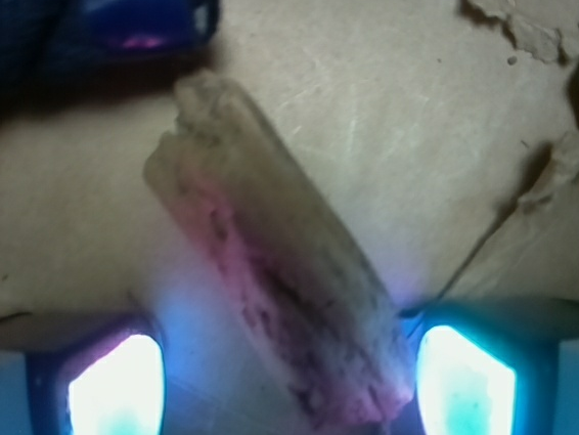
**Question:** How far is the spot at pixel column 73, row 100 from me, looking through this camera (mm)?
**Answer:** 53

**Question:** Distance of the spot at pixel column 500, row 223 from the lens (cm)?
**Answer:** 6.2

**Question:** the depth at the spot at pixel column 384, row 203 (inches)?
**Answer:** 2.3

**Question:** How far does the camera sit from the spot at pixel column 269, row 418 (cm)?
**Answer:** 6.2

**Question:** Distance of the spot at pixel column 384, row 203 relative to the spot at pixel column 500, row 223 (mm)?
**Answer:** 23

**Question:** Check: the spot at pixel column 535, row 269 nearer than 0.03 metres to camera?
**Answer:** No.

